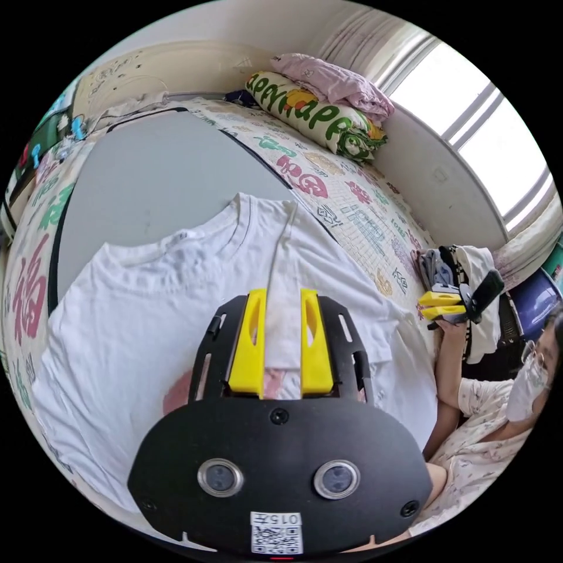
How far does the surface at (x=267, y=141) sit from the surface at (x=244, y=209)?
Answer: approx. 643 mm
In this picture, how far from the camera is the surface at (x=262, y=265)?
Answer: approx. 300 mm
Could you tell me how far apart the surface at (x=168, y=204) and the surface at (x=285, y=304) really are?
Answer: approx. 329 mm
what is distance of the surface at (x=285, y=304) to the camera
Answer: approx. 288 mm
Estimate, in the real 3D scene, the distance from the surface at (x=262, y=265) to the surface at (x=191, y=363).
Answer: approx. 202 mm
The surface at (x=191, y=363) is how far from the camera?
Answer: approx. 198 mm
Range to the surface at (x=254, y=157)?
Answer: approx. 478 mm
Need to know if the surface at (x=168, y=204) is further from the camera than the surface at (x=267, y=141). (yes/no)
Answer: no
